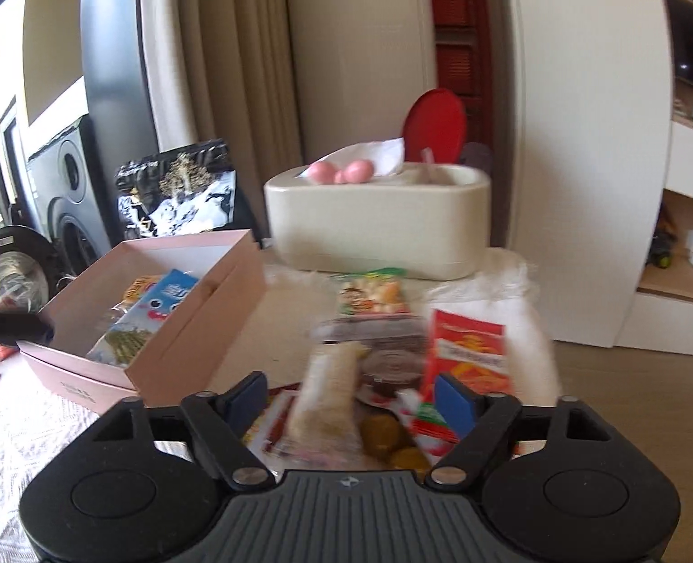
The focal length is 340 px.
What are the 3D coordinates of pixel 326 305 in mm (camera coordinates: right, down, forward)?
(-19, 22, 310)

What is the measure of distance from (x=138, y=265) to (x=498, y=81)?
1073 mm

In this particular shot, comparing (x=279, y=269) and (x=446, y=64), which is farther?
(x=446, y=64)

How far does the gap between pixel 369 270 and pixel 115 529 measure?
32.0 cm

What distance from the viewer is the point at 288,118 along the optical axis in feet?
2.171

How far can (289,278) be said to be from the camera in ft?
1.169

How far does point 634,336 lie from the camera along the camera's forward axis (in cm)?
80.2

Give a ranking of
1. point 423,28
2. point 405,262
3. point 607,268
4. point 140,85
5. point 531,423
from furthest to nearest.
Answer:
1. point 607,268
2. point 423,28
3. point 140,85
4. point 405,262
5. point 531,423

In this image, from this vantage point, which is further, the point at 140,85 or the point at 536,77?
the point at 536,77

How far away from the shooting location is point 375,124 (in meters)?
0.689

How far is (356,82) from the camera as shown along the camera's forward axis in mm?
651

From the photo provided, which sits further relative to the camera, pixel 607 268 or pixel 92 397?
pixel 607 268

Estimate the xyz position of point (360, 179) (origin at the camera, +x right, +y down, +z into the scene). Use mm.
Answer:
(12, -96, 305)

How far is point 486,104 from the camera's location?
0.893 meters

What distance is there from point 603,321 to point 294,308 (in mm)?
1013

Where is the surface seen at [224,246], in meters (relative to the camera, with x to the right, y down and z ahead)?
(-0.124, -0.037, 0.326)

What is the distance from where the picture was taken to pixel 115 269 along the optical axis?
1.087 ft

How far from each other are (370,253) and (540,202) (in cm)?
66.9

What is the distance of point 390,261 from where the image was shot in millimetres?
330

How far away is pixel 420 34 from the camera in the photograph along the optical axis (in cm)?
57.1

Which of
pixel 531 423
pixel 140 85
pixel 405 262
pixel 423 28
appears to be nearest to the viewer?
pixel 531 423

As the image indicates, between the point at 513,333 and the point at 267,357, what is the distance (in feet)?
0.658

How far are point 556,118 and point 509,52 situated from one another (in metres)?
0.223
